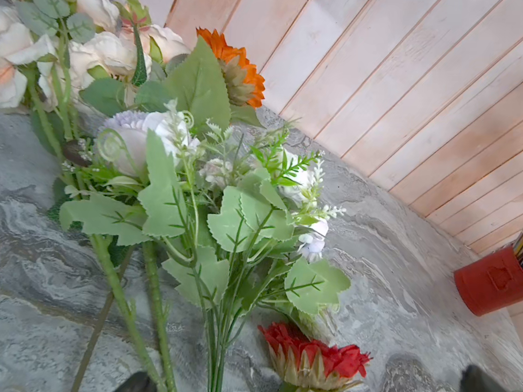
How broad is the red pencil pot seen at (494, 284)? Tell me briefly.
roughly 11.4 centimeters
How do the red pencil pot seen at (494, 284) and the broad leaf seen at (161, 197) compare, which is closer to the camera? Tell me briefly.
The broad leaf is closer.
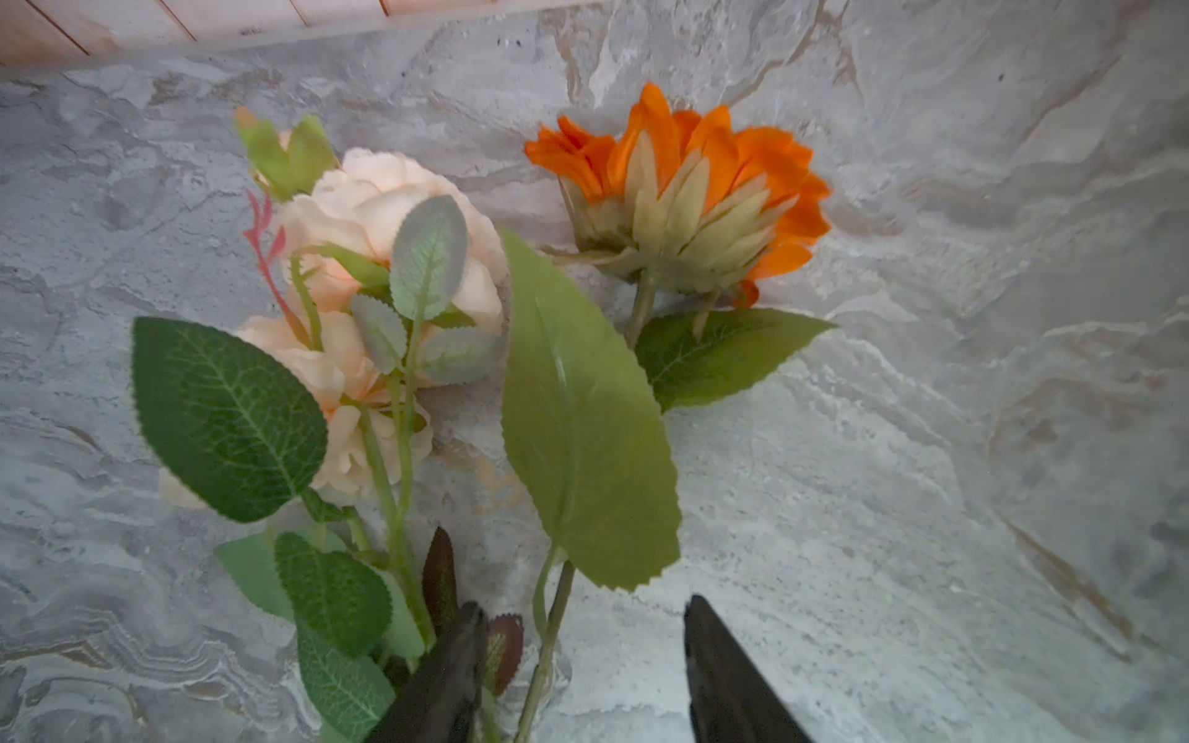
How broad is the broad leaf seen at (431, 238)? Tell me briefly.
roughly 2.3 centimeters
